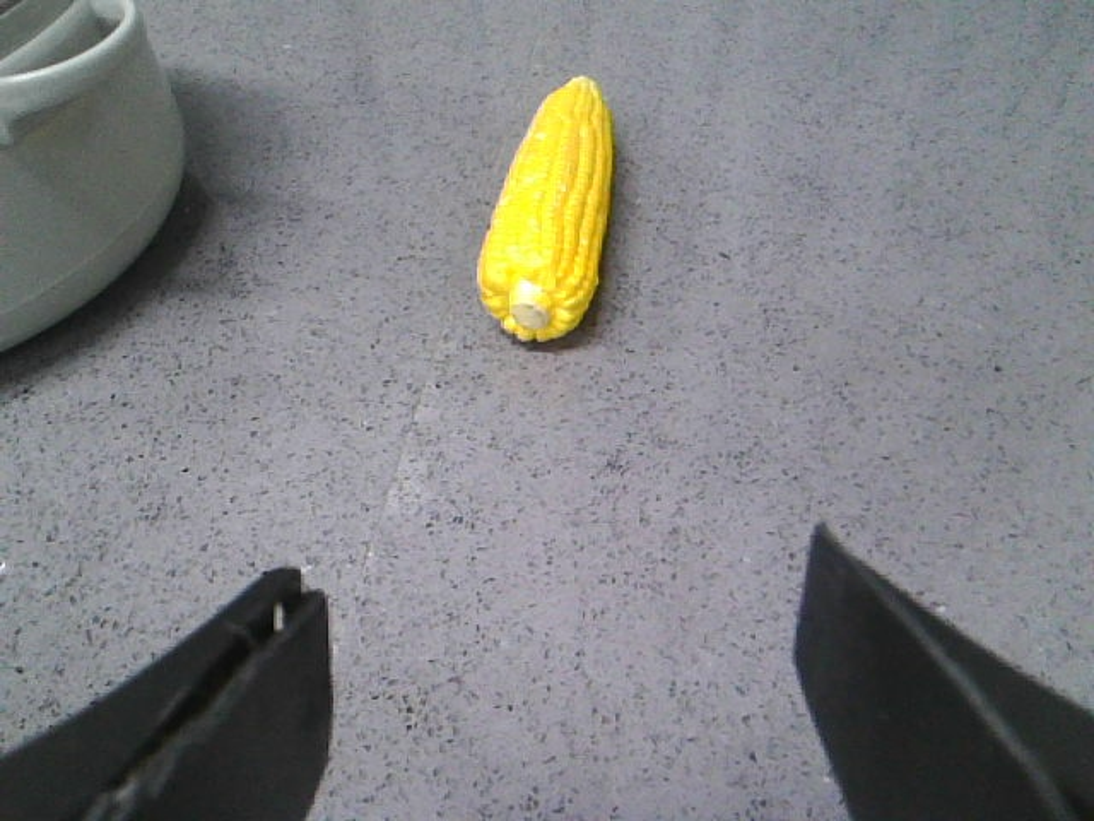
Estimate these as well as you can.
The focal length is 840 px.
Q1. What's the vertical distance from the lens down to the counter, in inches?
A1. The camera is 10.7 inches above the counter.

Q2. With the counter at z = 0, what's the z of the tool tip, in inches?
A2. The fingertips are 6.3 inches off the counter.

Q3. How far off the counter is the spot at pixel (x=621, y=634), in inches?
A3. The spot at pixel (x=621, y=634) is 0.0 inches above the counter.

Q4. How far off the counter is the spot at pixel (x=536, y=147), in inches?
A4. Relative to the counter, the height of the spot at pixel (x=536, y=147) is 1.7 inches.

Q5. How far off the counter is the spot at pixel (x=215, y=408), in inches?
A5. Relative to the counter, the height of the spot at pixel (x=215, y=408) is 0.0 inches.

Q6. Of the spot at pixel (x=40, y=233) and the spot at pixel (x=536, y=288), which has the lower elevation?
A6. Of the spot at pixel (x=40, y=233) and the spot at pixel (x=536, y=288), the spot at pixel (x=536, y=288) is lower.

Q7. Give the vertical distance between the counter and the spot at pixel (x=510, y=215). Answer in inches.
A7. Measured up from the counter, the spot at pixel (x=510, y=215) is at 1.8 inches.

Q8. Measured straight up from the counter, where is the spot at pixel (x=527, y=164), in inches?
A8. Relative to the counter, the height of the spot at pixel (x=527, y=164) is 1.7 inches.

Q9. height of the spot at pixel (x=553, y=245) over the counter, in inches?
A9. The spot at pixel (x=553, y=245) is 1.8 inches above the counter.

